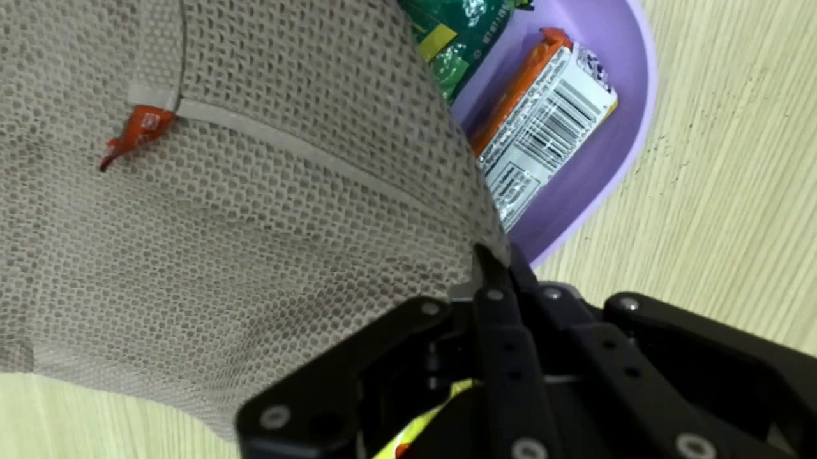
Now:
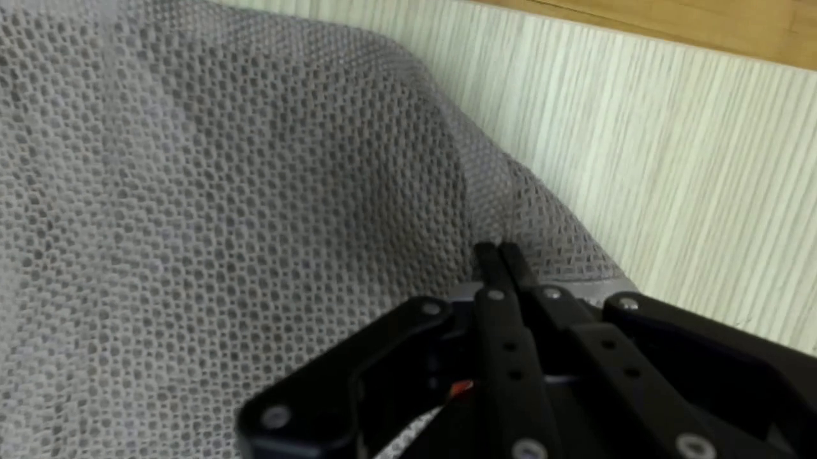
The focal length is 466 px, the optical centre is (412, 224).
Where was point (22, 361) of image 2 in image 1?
out of view
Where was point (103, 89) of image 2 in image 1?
out of view
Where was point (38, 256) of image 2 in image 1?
out of view
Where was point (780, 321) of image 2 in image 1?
out of view
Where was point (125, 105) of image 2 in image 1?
out of view
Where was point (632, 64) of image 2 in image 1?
out of view
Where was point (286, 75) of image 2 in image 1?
out of view
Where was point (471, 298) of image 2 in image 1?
on the gripper
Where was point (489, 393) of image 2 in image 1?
on the gripper
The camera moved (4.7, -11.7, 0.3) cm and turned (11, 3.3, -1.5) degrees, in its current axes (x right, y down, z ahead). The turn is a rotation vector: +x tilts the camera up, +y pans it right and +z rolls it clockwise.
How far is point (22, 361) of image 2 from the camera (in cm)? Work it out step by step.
In image 1: out of view, so can't triangulate
Estimated depth ≈ 17.8 cm
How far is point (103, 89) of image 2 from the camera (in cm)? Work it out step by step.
In image 1: out of view, so can't triangulate
Estimated depth ≈ 18.2 cm
